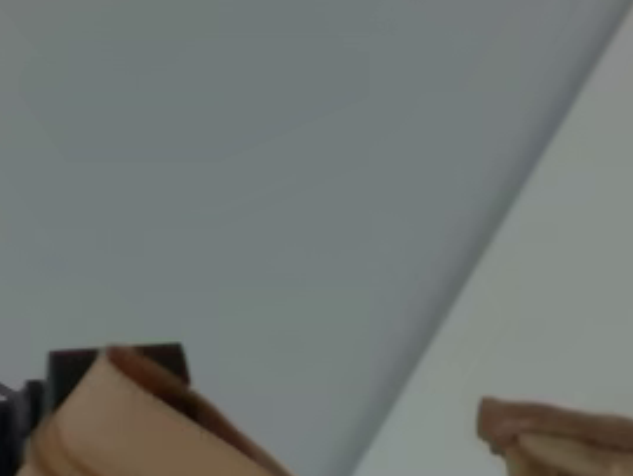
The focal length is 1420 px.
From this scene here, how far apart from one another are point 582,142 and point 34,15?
0.27 meters

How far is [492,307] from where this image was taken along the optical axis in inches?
27.34

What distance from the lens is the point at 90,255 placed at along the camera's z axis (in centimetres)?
67.0

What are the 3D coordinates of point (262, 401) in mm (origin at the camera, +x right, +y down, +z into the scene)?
(-27, 82, 713)

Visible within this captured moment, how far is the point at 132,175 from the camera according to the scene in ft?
2.20

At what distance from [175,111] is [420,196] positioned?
0.14 metres

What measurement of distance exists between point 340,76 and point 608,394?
20.9 centimetres

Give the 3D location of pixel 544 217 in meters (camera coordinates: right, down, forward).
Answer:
(0.110, -0.010, 0.695)

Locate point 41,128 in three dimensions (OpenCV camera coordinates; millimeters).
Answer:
(-128, -51, 653)

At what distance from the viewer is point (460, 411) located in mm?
675

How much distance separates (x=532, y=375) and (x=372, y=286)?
0.371ft

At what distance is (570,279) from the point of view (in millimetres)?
652

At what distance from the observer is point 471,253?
736 mm

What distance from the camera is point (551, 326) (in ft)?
2.12

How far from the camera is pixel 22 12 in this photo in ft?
2.11

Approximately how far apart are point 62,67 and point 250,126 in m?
0.10

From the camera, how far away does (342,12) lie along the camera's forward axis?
69.3 centimetres

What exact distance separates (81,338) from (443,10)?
0.24m
